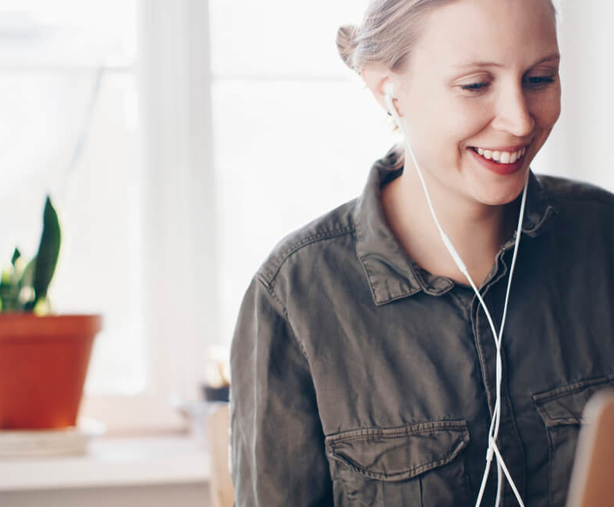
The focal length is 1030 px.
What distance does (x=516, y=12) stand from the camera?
1.06m

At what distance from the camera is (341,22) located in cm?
201

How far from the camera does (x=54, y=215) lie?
1.66m

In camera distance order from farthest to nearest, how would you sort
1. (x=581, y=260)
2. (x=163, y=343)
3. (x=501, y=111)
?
(x=163, y=343)
(x=581, y=260)
(x=501, y=111)

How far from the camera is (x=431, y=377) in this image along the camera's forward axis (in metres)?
1.14

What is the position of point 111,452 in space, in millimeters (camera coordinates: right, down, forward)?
(-318, 323, 1732)

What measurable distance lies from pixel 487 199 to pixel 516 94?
0.40 ft

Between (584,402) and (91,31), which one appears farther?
(91,31)

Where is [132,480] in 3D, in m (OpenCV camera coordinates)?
(-0.26, 0.35, 1.63)

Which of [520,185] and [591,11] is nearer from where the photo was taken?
[520,185]

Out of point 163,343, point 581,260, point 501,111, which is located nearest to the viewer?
point 501,111

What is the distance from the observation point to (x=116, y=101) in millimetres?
1922

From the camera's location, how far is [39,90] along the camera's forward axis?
1905 mm

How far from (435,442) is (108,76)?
42.7 inches

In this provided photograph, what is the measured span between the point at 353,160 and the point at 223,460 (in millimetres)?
866

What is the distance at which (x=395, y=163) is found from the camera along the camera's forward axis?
1290 millimetres

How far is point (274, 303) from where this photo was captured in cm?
118

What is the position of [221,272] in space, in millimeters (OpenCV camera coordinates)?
(-160, 34, 1950)

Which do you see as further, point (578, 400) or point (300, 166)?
point (300, 166)

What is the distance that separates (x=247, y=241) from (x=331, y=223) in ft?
2.43

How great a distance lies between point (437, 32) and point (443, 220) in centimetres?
23

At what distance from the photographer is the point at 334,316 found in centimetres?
116

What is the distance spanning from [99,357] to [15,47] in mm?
584
